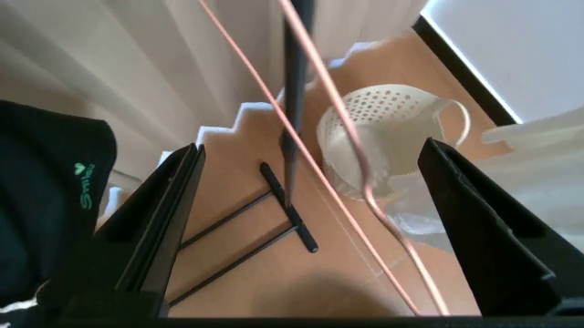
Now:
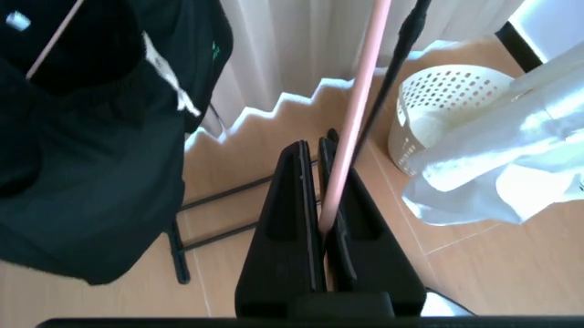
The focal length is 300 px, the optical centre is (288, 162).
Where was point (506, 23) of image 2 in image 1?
[420, 16]
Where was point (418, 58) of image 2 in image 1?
[341, 65]
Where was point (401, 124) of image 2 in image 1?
[328, 162]
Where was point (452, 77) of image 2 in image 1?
[373, 96]
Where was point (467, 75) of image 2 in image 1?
[387, 92]
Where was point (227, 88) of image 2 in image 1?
[134, 150]
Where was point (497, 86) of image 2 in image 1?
[418, 100]
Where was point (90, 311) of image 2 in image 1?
out of view
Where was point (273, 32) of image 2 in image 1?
[168, 86]
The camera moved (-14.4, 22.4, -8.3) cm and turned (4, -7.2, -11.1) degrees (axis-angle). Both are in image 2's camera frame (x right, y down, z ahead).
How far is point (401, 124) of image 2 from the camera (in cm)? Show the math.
Match in image 1: (328, 162)
Lens distortion: small
Corrected for the turn = (328, 162) rotated by (-4, 7.2, 11.1) degrees = (364, 195)
Parallax in y = 195 - 124 = 71 px
Pixels from centre = 195 - 162 = 33 px
Depth = (focal length · move down - pixels from centre · move ahead) / parallax = (300 · 22.4 - 33 · (-8.3)) / 71 = (6720 - (-273.9)) / 71 = 6993.9 / 71 = 98.5 cm
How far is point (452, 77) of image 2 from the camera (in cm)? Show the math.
Match in image 1: (373, 96)
Lens distortion: small
Corrected for the turn = (373, 96) rotated by (-4, 7.2, 11.1) degrees = (424, 137)
Parallax in y = 137 - 77 = 60 px
Pixels from centre = 137 - 162 = -25 px
Depth = (focal length · move down - pixels from centre · move ahead) / parallax = (300 · 22.4 - (-25) · (-8.3)) / 60 = (6720 - 207.5) / 60 = 6512.5 / 60 = 108.5 cm
